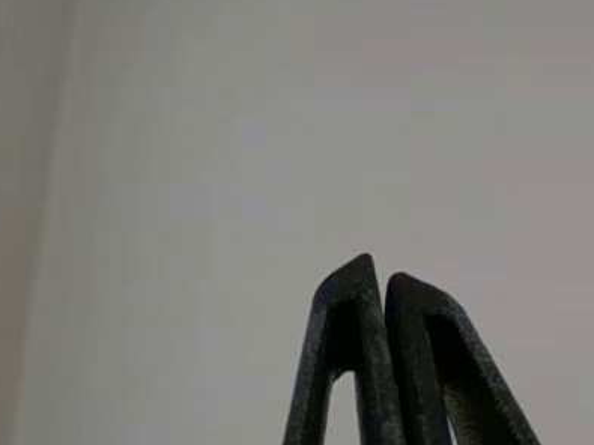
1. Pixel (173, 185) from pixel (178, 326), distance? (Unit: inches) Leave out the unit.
2.3
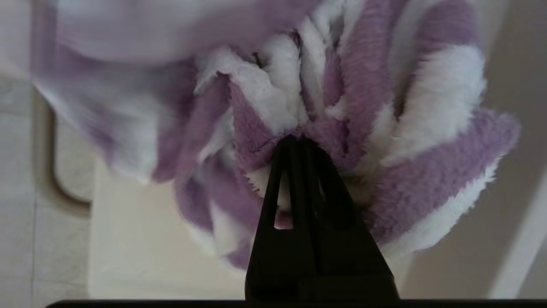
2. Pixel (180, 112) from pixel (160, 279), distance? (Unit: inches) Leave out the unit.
4.5
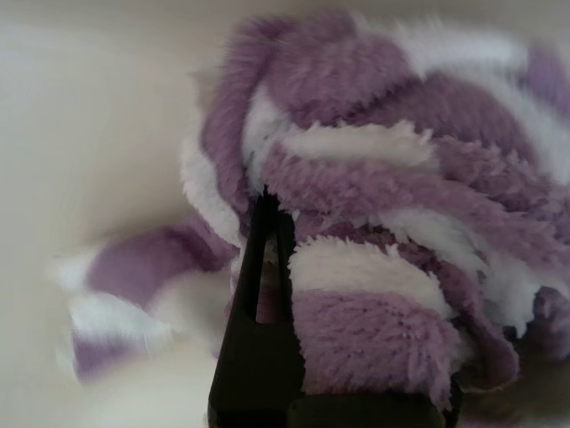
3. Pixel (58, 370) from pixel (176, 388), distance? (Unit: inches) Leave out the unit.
2.2
